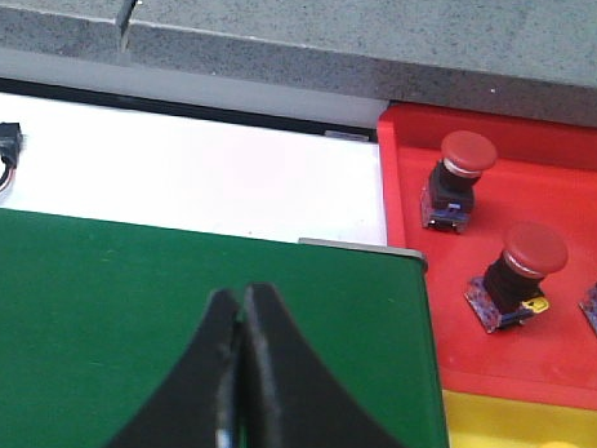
How far ahead of your fingertips is the red plastic tray at (553, 364), counting only the way the gripper faces? No need to be exact. Say it as you would aloud. Twenty-five centimetres.
In end-effector terms, how much left/right and up/down until the tool tip points at the red plastic tray at (553, 364)? No need to be exact. Say it as you would aloud. Right by twenty centimetres; down by twenty centimetres.
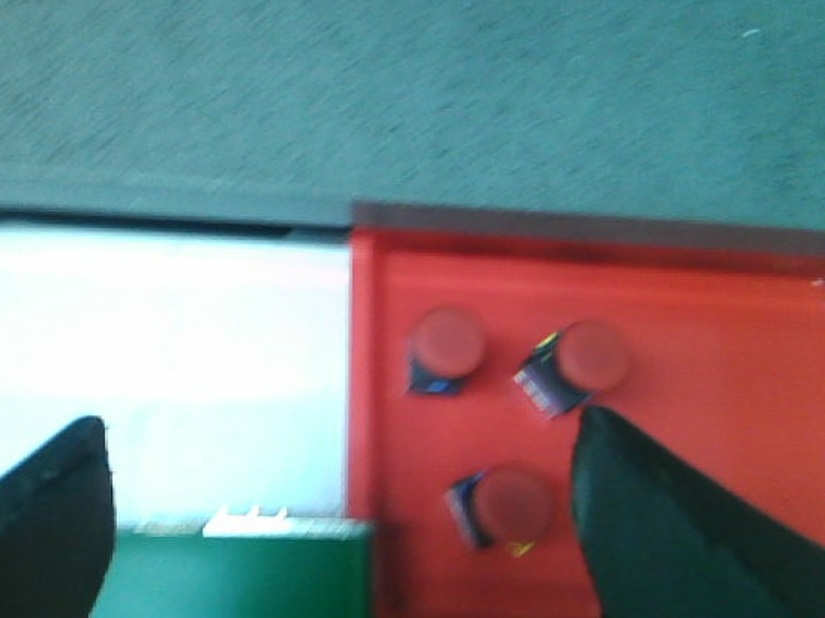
How far ahead of your fingertips is the red tray at (743, 411), counting only the way the gripper faces? No need to be exact. Say it as you would aloud. Twenty-nine centimetres.
